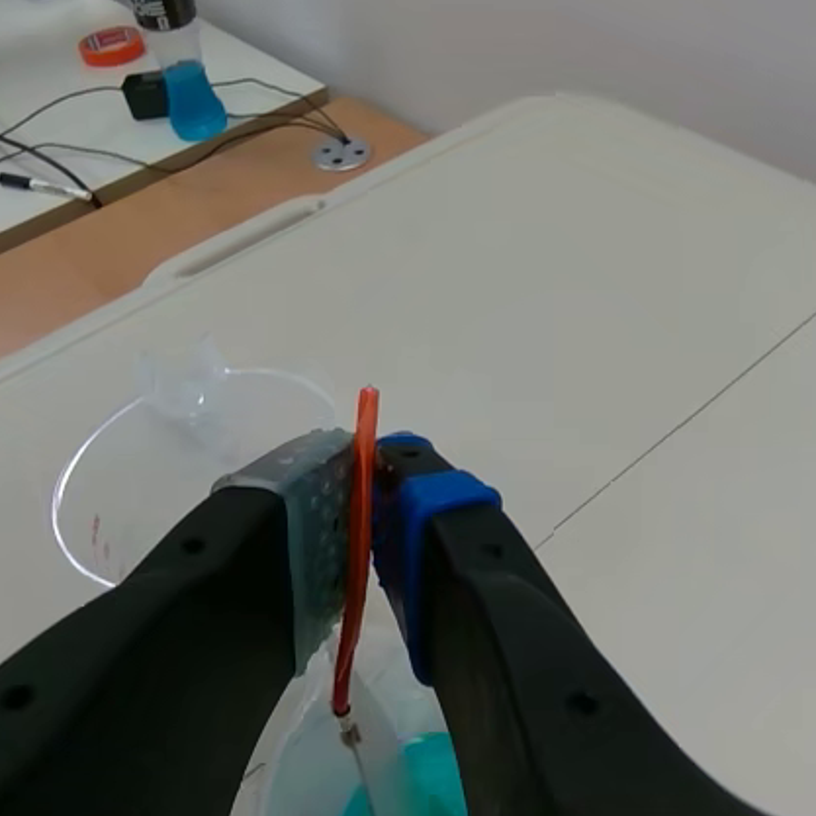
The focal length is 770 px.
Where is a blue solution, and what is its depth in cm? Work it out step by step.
Location: (196, 112)
Endpoints: (169, 112), (211, 91)
Apparent span = √((211 − 169)² + (112 − 91)²) = 47 px
Physical span ≈ 5.8 cm
Distance from the camera = focal length × physical span ÷ apparent span = 770 × 5.8 ÷ 47 = 95.0 cm
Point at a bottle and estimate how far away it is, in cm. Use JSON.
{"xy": [175, 10], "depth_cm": 83.4}
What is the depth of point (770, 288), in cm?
40.3
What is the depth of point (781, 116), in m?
0.590
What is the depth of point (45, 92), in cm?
104.5
